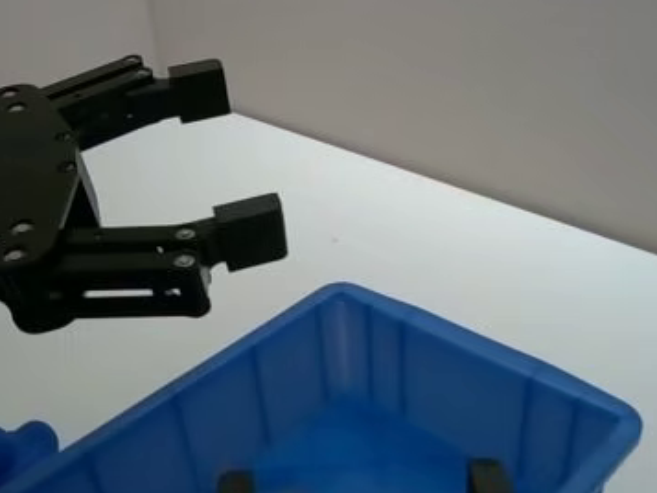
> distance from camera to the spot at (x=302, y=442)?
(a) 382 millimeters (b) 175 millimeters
a
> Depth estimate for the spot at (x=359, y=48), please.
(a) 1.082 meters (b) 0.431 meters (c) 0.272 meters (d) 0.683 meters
d
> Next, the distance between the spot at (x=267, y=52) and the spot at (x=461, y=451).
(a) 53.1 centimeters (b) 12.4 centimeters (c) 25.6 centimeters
a
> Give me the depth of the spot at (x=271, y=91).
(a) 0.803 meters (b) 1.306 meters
a
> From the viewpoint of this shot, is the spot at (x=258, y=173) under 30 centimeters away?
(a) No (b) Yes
a
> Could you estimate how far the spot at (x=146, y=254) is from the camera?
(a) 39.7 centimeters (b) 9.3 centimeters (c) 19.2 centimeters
c
